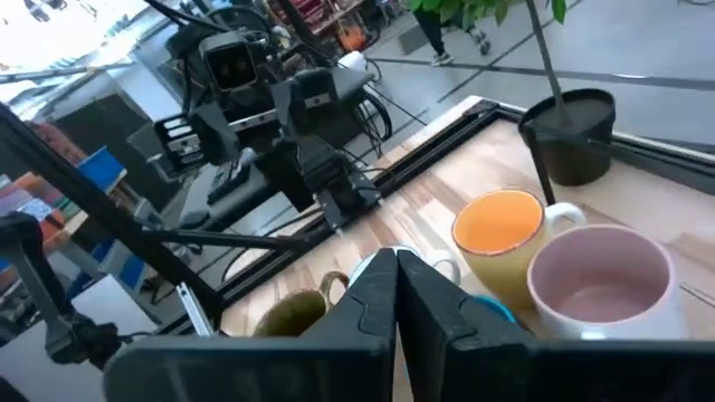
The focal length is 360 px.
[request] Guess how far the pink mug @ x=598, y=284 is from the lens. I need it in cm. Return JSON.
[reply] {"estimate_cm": 34.4}
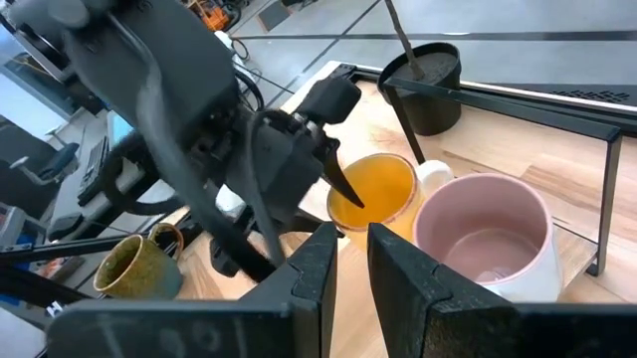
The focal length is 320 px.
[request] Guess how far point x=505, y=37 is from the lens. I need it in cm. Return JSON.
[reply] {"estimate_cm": 229.4}
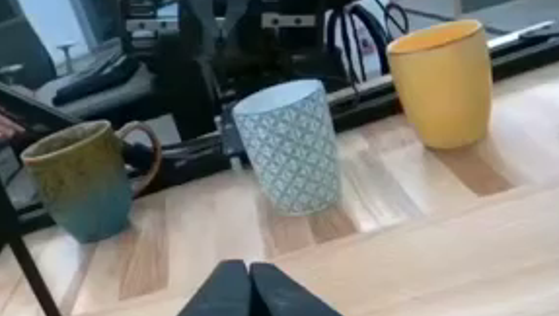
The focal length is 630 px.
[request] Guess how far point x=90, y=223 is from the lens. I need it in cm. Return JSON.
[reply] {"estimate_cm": 71.0}
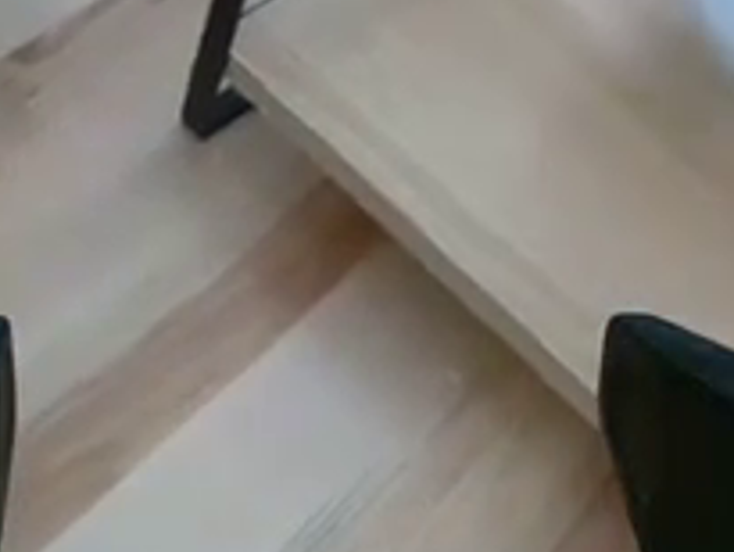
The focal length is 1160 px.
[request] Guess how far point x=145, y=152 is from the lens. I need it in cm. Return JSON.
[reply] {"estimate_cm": 37.2}
